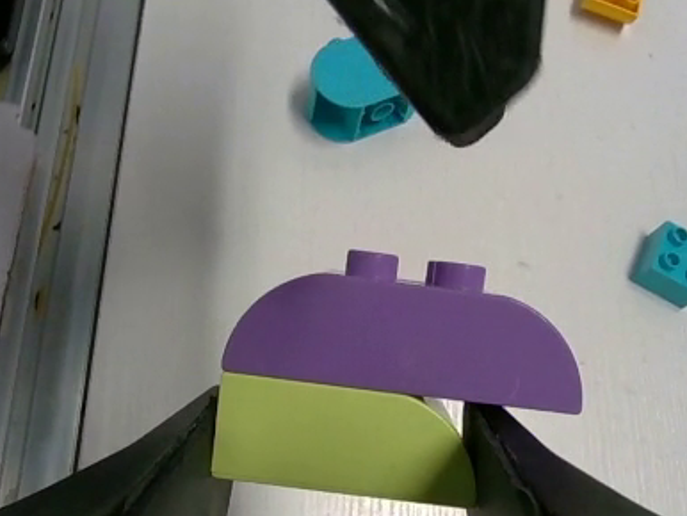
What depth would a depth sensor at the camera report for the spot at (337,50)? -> 0.357 metres
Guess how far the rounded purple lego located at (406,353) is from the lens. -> 0.118 metres
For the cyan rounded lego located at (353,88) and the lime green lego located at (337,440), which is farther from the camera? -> the cyan rounded lego
